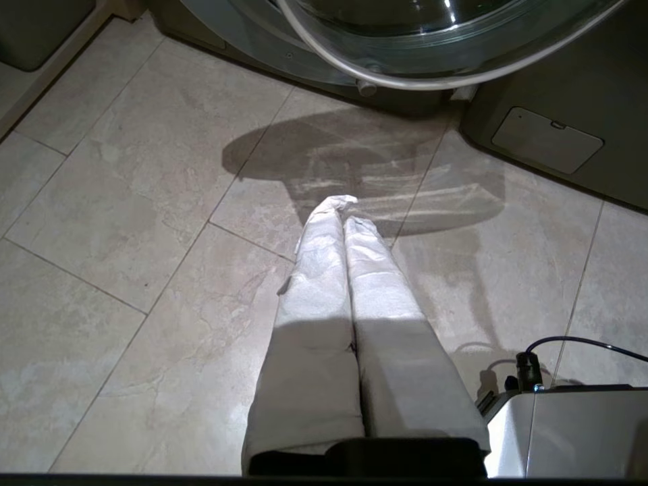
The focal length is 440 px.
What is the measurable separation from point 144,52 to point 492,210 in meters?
0.838

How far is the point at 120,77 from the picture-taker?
3.153 feet

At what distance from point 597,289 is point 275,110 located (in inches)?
28.38

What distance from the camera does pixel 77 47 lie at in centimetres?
94.8

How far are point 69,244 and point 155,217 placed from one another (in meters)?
0.171

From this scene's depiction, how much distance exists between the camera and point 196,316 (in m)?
0.780

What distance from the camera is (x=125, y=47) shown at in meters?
0.992

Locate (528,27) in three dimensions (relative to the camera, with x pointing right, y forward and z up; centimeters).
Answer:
(19.0, 41.9, 20.1)

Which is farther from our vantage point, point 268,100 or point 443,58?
point 268,100

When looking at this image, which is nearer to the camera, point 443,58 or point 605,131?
point 443,58

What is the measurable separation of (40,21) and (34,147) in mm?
248

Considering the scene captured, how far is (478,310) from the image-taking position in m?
0.799

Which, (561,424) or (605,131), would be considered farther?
(605,131)

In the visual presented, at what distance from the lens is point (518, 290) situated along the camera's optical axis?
81.5cm

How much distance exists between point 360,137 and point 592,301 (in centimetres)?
53.7

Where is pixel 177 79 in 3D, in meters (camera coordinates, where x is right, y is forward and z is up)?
(-0.329, 0.968, 0.365)

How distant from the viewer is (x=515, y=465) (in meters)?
0.472

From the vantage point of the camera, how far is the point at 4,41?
81.1 cm

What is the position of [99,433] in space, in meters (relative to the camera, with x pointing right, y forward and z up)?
(-0.378, 0.706, -0.320)

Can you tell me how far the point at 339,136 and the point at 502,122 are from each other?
12.40 inches

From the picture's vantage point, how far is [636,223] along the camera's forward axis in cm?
87.2
